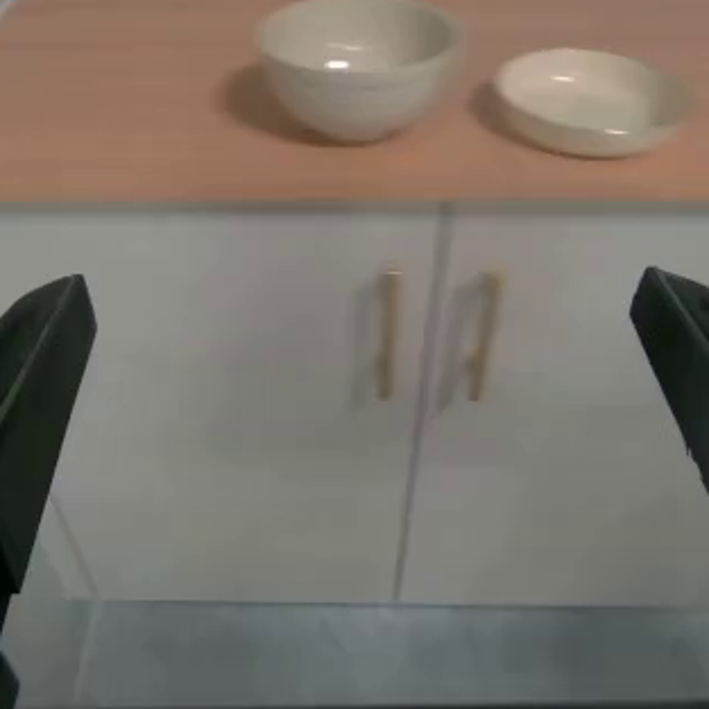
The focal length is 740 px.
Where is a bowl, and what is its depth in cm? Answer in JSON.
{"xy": [356, 50], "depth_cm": 56.6}
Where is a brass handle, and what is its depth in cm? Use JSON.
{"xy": [492, 284], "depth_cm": 56.1}
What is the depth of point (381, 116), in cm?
48.4
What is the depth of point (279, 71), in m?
0.479
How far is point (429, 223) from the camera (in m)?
0.524
